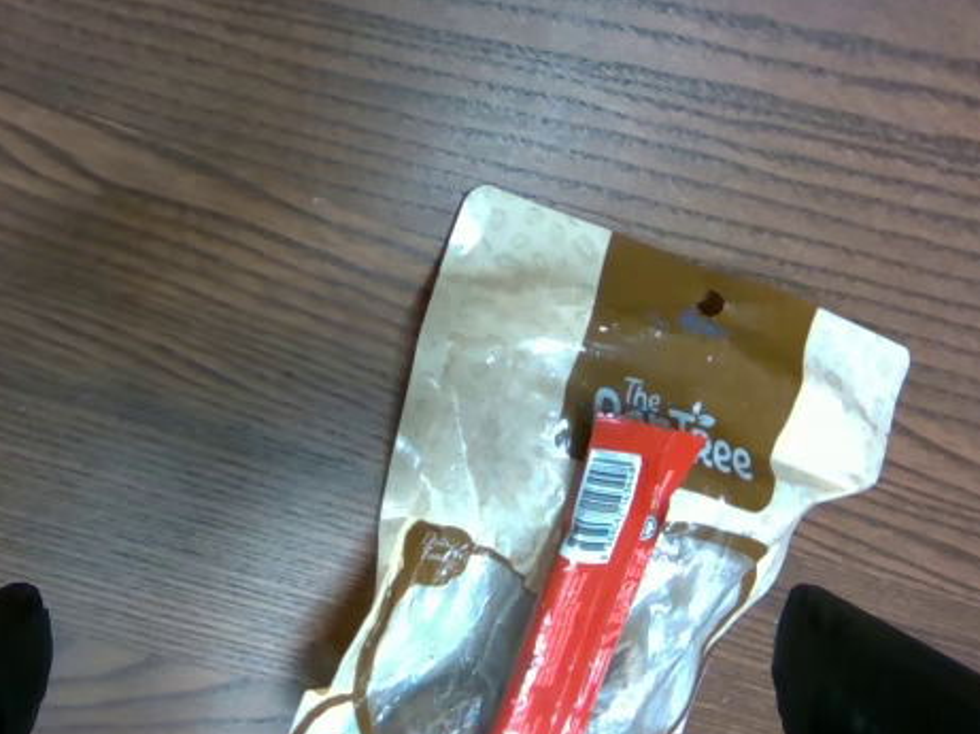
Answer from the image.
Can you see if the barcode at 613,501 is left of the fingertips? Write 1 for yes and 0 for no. 0
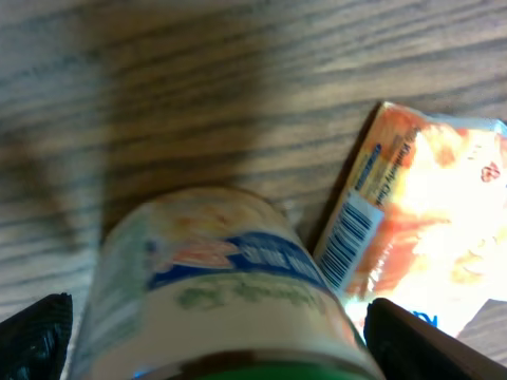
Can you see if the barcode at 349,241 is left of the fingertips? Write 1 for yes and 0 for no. 0
